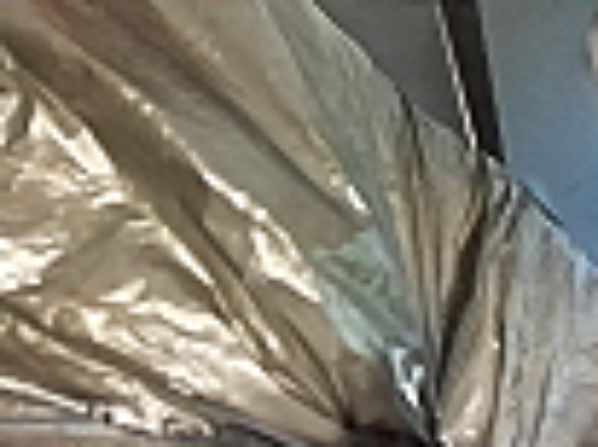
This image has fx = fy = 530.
Along the viewing direction, how far away is the surface at <571, 217>? Answer: Approximately 51.6 cm
Let me know the depth of the surface at <403, 31>. Answer: Approximately 53.1 cm
I need the depth offset of the surface at <571, 107> relative to the surface at <368, 380>, please. Answer: Approximately 40.8 cm
Give the depth of the surface at <200, 438> relative to the camera. Answer: Approximately 12.0 cm
How far away from the viewer does the surface at <235, 269> sit? Answer: Approximately 12.3 cm
Find the depth of the surface at <211, 333>. Answer: Approximately 12.0 cm
